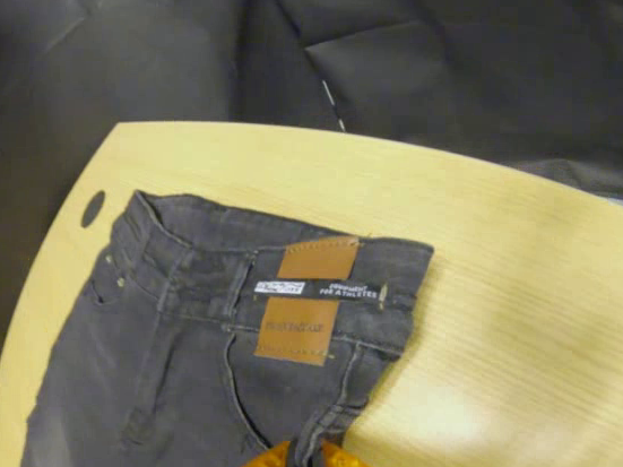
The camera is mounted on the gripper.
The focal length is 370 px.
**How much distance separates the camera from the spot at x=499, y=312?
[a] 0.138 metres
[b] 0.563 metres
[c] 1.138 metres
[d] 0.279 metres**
a

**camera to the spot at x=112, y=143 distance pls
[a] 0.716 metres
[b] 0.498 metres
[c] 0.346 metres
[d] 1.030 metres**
b

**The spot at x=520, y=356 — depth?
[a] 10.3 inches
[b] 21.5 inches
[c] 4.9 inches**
c

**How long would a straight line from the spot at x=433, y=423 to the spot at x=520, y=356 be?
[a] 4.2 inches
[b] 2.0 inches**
b

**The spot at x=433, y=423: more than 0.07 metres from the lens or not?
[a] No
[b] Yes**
b

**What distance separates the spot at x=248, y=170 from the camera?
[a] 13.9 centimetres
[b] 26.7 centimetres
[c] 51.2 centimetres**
b

